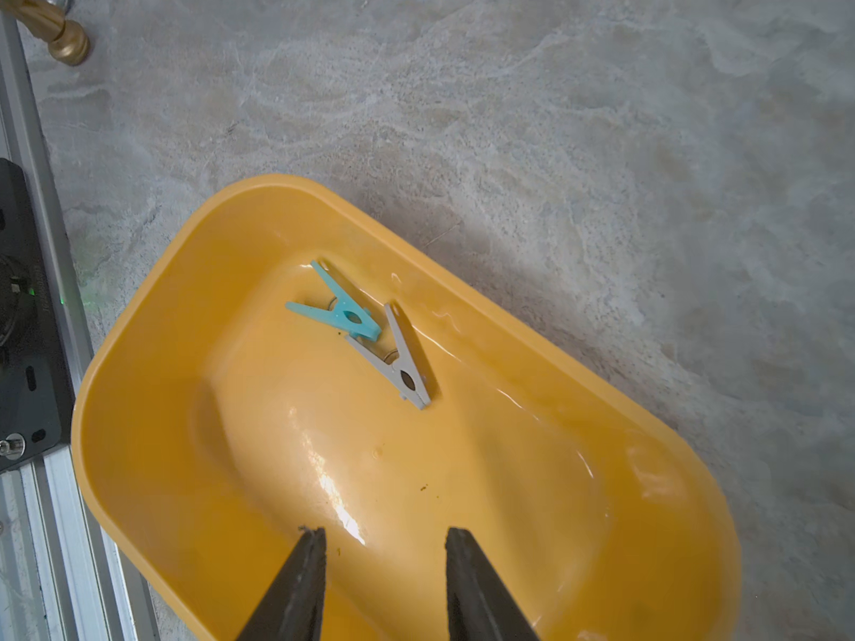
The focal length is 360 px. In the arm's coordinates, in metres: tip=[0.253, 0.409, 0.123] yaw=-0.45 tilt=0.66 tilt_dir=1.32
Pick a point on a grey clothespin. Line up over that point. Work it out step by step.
Grey clothespin: pixel (406, 370)
Where the gripper would land: (416, 474)
Gap right in the picture ≈ -0.005 m
Gap up in the picture ≈ 0.051 m
Picture right, in the arm's axes = (cos(yaw), sin(yaw)) = (cos(-0.45), sin(-0.45)) = (0.900, -0.435)
Picture up, in the arm's axes = (-sin(yaw), cos(yaw)) = (0.435, 0.900)
Move = gap right × picture right + gap up × picture up = -0.005 × (0.900, -0.435) + 0.051 × (0.435, 0.900) = (0.018, 0.048) m
Target = tip + move = (0.253, 0.409) + (0.018, 0.048) = (0.271, 0.457) m
Distance to move = √(0.018² + 0.048²) = 0.051 m
Lined up to begin with (within 0.02 m)? 0.051 ≥ 0.02, so no
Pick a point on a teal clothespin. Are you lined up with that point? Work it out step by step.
Teal clothespin: pixel (346, 312)
Where the gripper would land: (416, 474)
Gap right in the picture ≈ -0.040 m
Gap up in the picture ≈ 0.082 m
Picture right, in the arm's axes = (cos(yaw), sin(yaw)) = (cos(-0.45), sin(-0.45)) = (0.900, -0.435)
Picture up, in the arm's axes = (-sin(yaw), cos(yaw)) = (0.435, 0.900)
Move = gap right × picture right + gap up × picture up = -0.040 × (0.900, -0.435) + 0.082 × (0.435, 0.900) = (0.000, 0.091) m
Target = tip + move = (0.253, 0.409) + (0.000, 0.091) = (0.253, 0.500) m
Distance to move = √(0.000² + 0.091²) = 0.091 m
Lined up (within 0.02 m)? 0.091 ≥ 0.02, so no
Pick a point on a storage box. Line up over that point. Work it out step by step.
Storage box: pixel (255, 186)
Where the gripper would land: (416, 474)
Gap right in the picture ≈ -0.066 m
Gap up in the picture ≈ 0.123 m
Picture right, in the arm's axes = (cos(yaw), sin(yaw)) = (cos(-0.45), sin(-0.45)) = (0.900, -0.435)
Picture up, in the arm's axes = (-sin(yaw), cos(yaw)) = (0.435, 0.900)
Move = gap right × picture right + gap up × picture up = -0.066 × (0.900, -0.435) + 0.123 × (0.435, 0.900) = (-0.006, 0.139) m
Target = tip + move = (0.253, 0.409) + (-0.006, 0.139) = (0.247, 0.548) m
Distance to move = √((-0.006)² + 0.139²) = 0.139 m
Lined up to begin with (within 0.02 m)? 0.139 ≥ 0.02, so no
